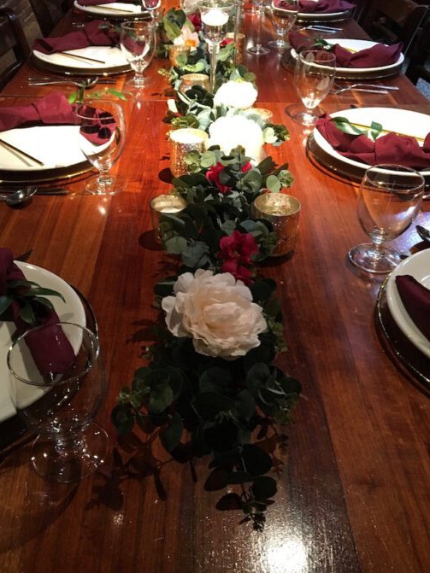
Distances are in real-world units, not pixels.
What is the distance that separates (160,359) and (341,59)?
4.21 ft

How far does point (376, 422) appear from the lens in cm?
61

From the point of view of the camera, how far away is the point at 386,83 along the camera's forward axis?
4.98 feet

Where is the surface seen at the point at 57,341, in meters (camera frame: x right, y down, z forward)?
(-0.18, 0.06, 0.58)

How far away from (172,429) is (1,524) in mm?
188

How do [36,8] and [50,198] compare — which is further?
[36,8]

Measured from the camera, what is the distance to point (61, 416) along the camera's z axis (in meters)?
0.56

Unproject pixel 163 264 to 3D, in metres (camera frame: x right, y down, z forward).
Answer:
(-0.08, -0.04, 0.83)

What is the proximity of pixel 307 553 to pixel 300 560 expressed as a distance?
0.4 inches

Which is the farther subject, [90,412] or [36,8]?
[36,8]

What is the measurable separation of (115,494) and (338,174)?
0.79m

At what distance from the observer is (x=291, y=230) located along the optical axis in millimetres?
822

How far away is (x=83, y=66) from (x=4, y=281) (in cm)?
102

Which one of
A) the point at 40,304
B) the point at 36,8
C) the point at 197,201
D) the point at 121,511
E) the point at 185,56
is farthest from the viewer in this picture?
the point at 36,8

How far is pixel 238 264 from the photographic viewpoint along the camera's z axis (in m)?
0.66

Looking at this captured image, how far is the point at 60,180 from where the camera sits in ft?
3.35

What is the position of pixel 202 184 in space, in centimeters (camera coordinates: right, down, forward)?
(-2, -17, 83)

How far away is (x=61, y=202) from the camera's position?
3.17 feet

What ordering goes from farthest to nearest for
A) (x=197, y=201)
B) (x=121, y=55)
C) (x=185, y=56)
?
(x=121, y=55) > (x=185, y=56) > (x=197, y=201)

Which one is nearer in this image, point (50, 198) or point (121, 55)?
point (50, 198)

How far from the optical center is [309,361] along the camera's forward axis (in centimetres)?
68

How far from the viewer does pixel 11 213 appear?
94cm

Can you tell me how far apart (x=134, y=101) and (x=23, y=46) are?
70cm
